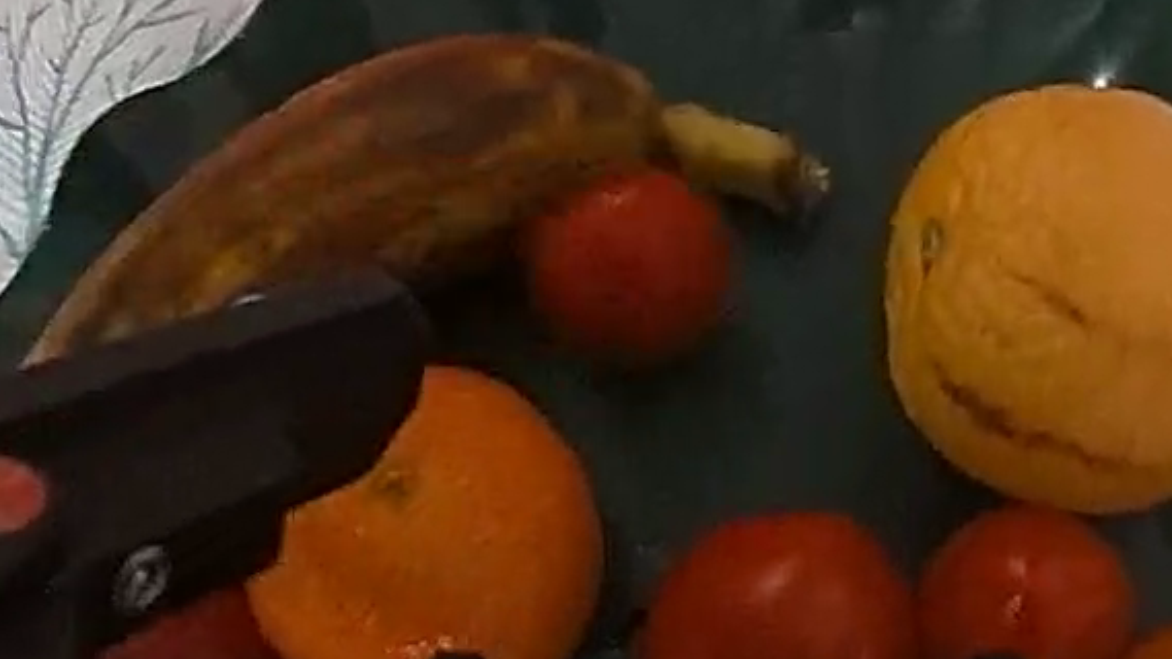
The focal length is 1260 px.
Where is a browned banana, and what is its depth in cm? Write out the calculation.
Pixel: (406, 161)
Edge pixels: (388, 52), (432, 279)
Span in pixels = √((432 − 388)² + (279 − 52)²) = 231 px
True span ≈ 3.4 cm
Distance = focal length × true span ÷ span in pixels = 1260 × 3.4 ÷ 231 = 18.5 cm
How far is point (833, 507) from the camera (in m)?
0.174
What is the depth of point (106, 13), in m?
0.233
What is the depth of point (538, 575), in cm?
14.5
